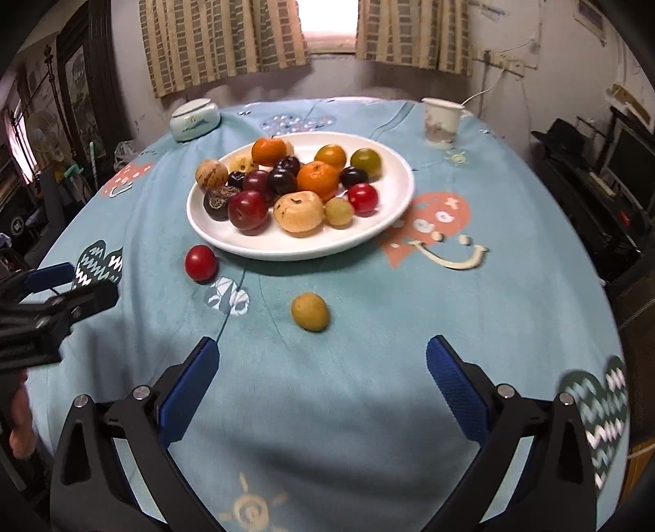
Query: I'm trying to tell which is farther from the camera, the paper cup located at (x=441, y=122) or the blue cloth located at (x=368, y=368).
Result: the paper cup
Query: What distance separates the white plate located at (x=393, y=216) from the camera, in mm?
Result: 204 millimeters
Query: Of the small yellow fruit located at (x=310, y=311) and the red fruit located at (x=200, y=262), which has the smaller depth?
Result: the small yellow fruit
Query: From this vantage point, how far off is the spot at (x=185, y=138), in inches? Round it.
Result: 20 inches
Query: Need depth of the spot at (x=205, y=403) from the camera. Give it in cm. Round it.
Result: 14 centimeters
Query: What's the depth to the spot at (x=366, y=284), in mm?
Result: 201 millimeters
